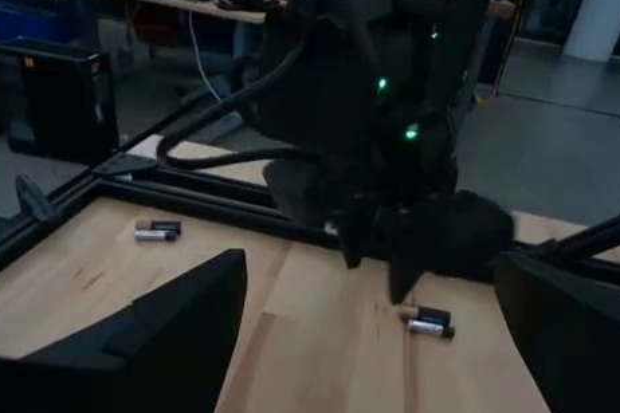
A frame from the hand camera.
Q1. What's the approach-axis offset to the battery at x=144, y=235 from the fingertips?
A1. Moving straight along its axis, the tool tip reaches the level of the battery at x=144, y=235 after 32.8 cm.

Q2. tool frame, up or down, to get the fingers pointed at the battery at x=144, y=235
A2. For pointing at the battery at x=144, y=235, the required vertical shift in the gripper frame is down.

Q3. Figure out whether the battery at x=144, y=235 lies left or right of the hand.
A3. Horizontally, the battery at x=144, y=235 is offset from the gripper to the left.

